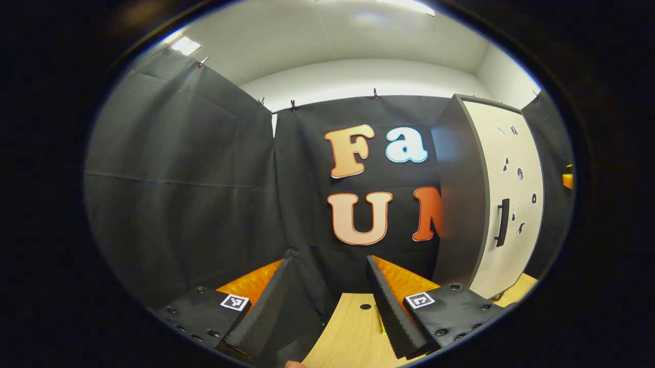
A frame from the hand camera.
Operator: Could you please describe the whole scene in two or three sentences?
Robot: A wide fisheye view shows a space lined with dark curtains, with large colourful letters fixed to the back one. A cabinet with a pale front and a dark handle stands on the right. A two-jawed gripper with orange parts reaches in from the bottom, above a light wooden surface.
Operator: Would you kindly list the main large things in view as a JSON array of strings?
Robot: ["dark curtains", "decorative letters", "cabinet", "wooden surface", "gripper jaws", "ceiling"]
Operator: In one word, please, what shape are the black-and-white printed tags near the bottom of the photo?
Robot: Square
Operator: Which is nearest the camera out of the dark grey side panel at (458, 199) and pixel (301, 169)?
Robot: the dark grey side panel at (458, 199)
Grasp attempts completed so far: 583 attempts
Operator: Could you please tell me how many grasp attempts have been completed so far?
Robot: So far, 583 grasp attempts have been completed.
